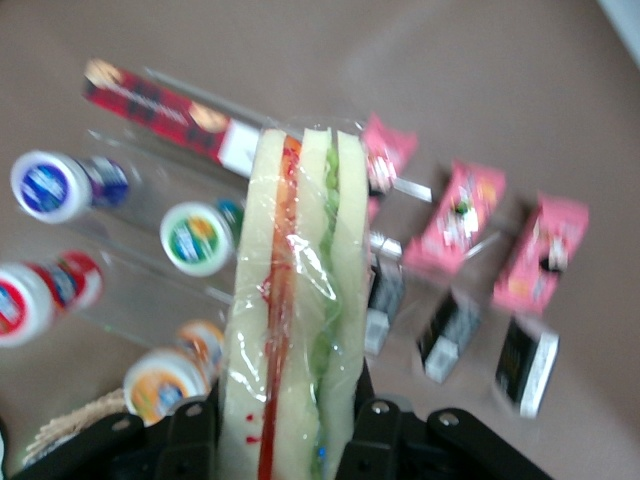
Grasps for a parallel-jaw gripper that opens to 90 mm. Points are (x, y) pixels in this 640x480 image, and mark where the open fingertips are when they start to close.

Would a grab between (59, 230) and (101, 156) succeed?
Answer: Yes

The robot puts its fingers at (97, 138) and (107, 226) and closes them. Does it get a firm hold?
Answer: No

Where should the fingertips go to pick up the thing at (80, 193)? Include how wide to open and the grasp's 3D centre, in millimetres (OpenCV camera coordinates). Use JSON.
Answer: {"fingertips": [[64, 142], [76, 231]], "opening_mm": 79, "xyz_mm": [-230, -48, 346]}

